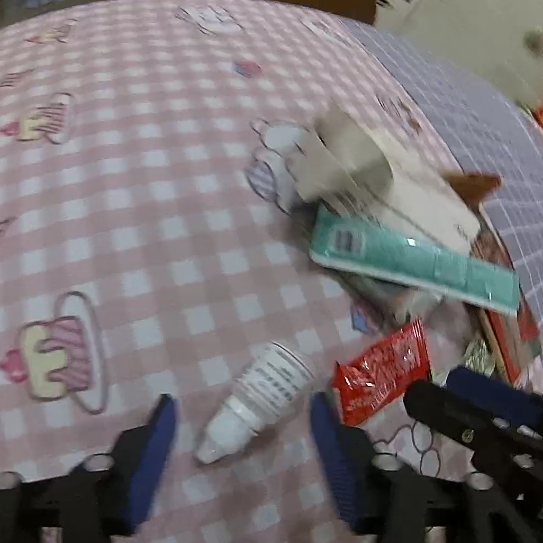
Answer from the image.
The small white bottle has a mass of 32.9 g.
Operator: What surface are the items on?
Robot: They are on a pink and white checked cloth with cartoon designs.
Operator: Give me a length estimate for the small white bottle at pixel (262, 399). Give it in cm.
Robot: 6.4 cm
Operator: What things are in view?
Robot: There is a small white bottle, a red packet, a long teal box, some crumpled pale material, a checked cloth and parts of a black and blue gripper.
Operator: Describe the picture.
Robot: A gripper with dark blue fingers is over a small white bottle on a checked cloth, with a red packet, a teal box and other clutter to the right.
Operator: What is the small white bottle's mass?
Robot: The small white bottle has a mass of 32.9 g.
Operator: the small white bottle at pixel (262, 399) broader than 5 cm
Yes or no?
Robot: No
